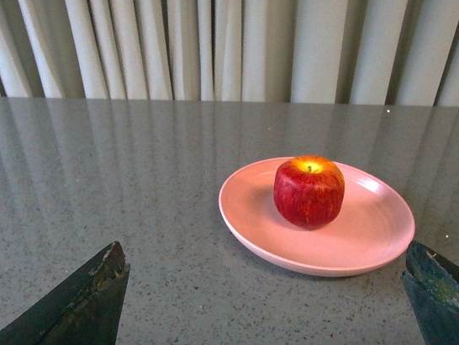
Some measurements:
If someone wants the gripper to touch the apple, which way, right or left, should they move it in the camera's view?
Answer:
right
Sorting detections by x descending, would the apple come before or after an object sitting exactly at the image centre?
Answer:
before
